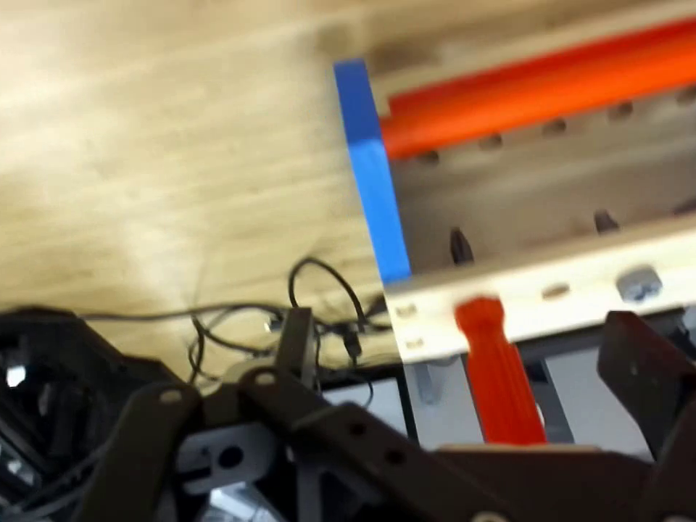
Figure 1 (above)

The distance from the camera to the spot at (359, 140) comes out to 22.0cm.
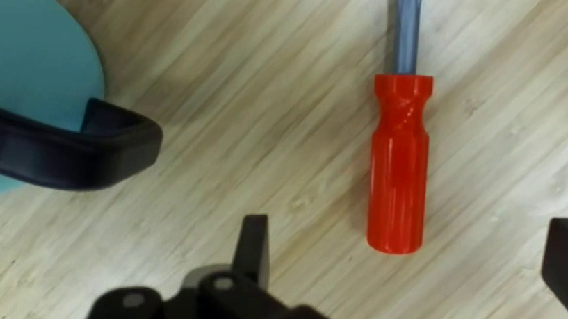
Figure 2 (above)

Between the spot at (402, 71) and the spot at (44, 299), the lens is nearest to the spot at (402, 71).
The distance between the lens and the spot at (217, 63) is 23.5cm.
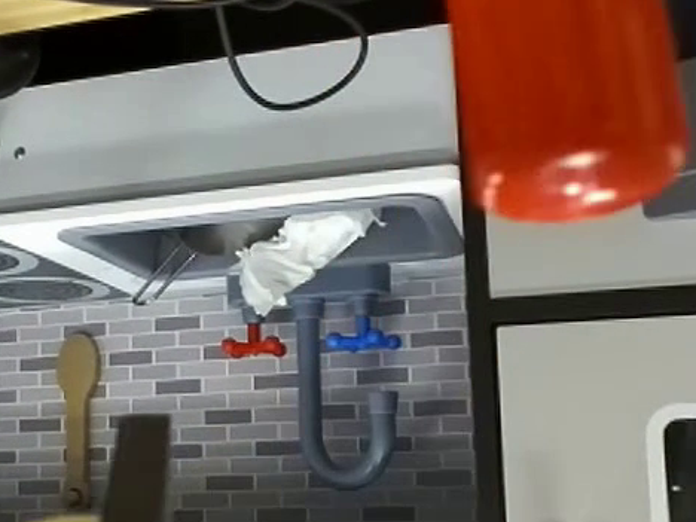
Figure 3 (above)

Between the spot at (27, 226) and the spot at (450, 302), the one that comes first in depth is the spot at (27, 226).
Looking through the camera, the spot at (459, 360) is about 90.1cm away.
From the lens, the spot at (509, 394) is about 62.7cm away.
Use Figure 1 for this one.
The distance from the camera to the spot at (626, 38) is 29.1cm.
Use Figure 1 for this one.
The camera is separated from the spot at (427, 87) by 30.3cm.
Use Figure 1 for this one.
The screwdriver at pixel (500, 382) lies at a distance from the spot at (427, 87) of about 16.9cm.
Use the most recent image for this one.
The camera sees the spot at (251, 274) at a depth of 82.0cm.
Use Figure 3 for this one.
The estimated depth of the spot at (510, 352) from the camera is 63.1cm.
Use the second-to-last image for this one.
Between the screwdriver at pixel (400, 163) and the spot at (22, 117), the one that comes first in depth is the spot at (22, 117).
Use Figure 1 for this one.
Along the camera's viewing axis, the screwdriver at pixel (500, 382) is 23.5cm out.
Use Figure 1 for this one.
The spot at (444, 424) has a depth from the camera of 71.2cm.
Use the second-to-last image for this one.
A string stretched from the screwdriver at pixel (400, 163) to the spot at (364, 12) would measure 6.9cm.
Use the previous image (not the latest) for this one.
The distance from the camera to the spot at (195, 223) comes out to 24.9cm.
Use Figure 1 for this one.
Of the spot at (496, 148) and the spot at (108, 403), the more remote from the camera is the spot at (108, 403).
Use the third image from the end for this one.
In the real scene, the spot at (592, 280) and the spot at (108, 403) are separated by 43.7cm, point to point.
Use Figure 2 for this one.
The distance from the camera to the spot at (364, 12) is 22.6cm.
